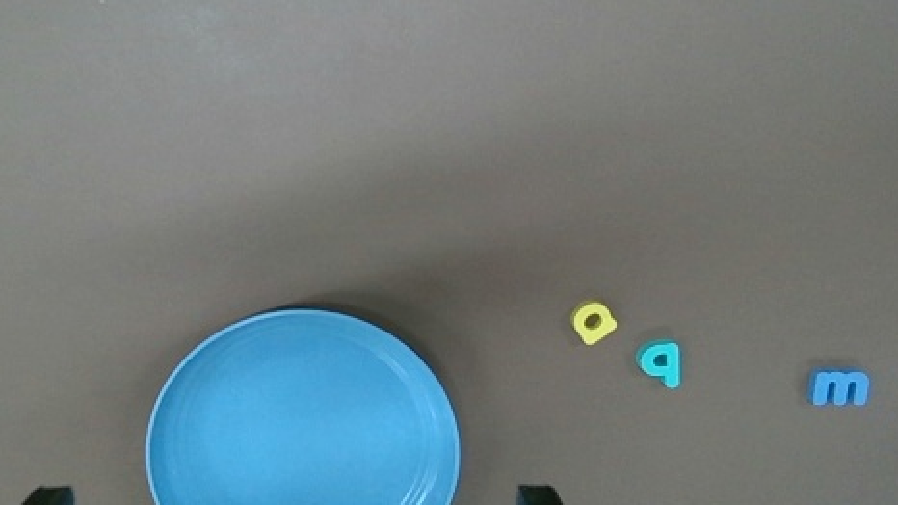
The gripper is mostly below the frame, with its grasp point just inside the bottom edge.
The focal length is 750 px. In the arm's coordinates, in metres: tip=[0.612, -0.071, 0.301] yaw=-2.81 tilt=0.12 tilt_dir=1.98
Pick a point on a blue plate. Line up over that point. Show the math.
Blue plate: pixel (303, 453)
Going straight down, the gripper lands at: (323, 216)
Error right in the picture ≈ -0.017 m
Error up in the picture ≈ -0.156 m
Picture right, in the arm's axes = (cos(yaw), sin(yaw)) = (cos(-2.81), sin(-2.81)) = (-0.946, -0.326)
Picture up, in the arm's axes = (-sin(yaw), cos(yaw)) = (0.326, -0.946)
Move = error right × picture right + error up × picture up = -0.017 × (-0.946, -0.326) + (-0.156) × (0.326, -0.946) = (-0.035, 0.153) m
New position = tip + move = (0.612, -0.071) + (-0.035, 0.153) = (0.577, 0.082) m
Distance to move = √((-0.035)² + 0.153²) = 0.157 m
Lined up to begin with (within 0.02 m)? 0.157 ≥ 0.02, so no
